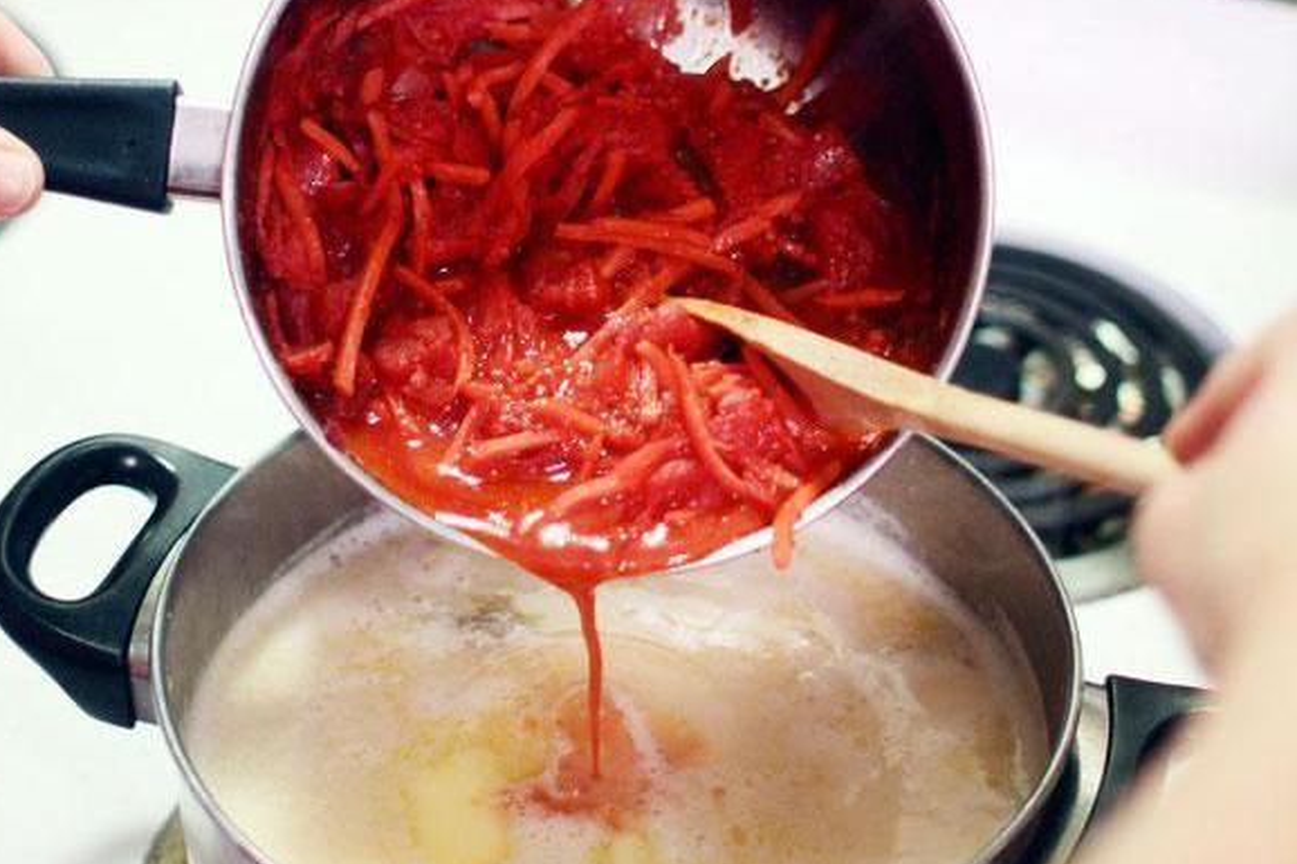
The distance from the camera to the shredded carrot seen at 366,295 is 0.593 m.
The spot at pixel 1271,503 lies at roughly 0.429 m from the camera.
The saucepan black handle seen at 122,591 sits 0.601 m from the camera.
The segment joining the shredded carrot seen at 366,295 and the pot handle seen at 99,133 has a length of 0.070 m.
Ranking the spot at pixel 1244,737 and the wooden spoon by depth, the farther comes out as the wooden spoon.
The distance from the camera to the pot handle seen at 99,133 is 0.586 m.
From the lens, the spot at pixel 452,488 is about 0.588 m away.
